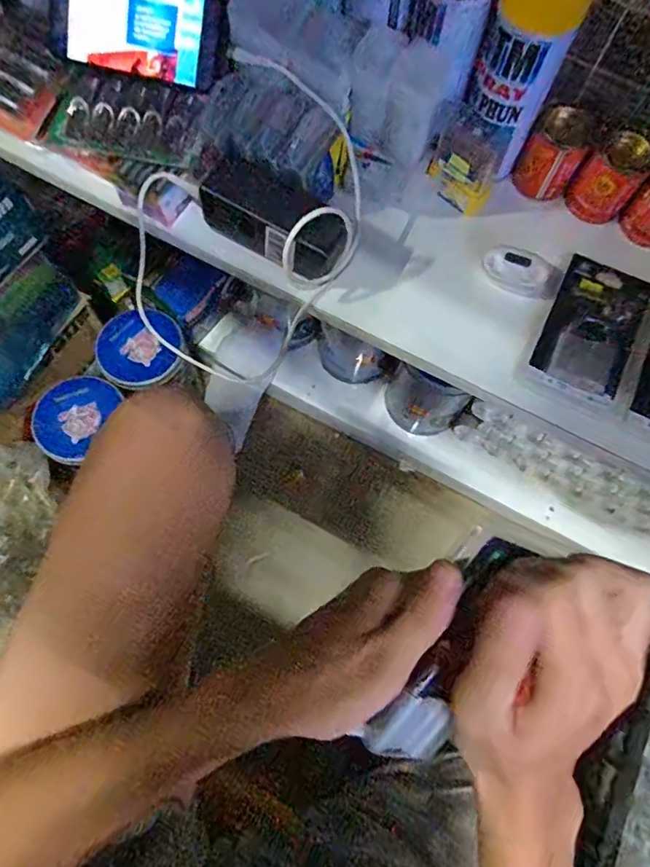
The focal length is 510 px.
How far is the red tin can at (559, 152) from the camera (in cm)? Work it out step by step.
Edges: (581, 107), (528, 198)
Physical span ≈ 10.2 cm
Span in pixels = √((581 - 528)² + (198 - 107)²) = 105 px
Depth = focal length · physical span / span in pixels = 510 · 10.2 / 105 = 49.5 cm
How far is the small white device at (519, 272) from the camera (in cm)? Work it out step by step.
Edges: (483, 257), (550, 283)
Physical span ≈ 6.8 cm
Span in pixels = √((550 - 483)² + (283 - 257)²) = 72 px
Depth = focal length · physical span / span in pixels = 510 · 6.8 / 72 = 48.2 cm
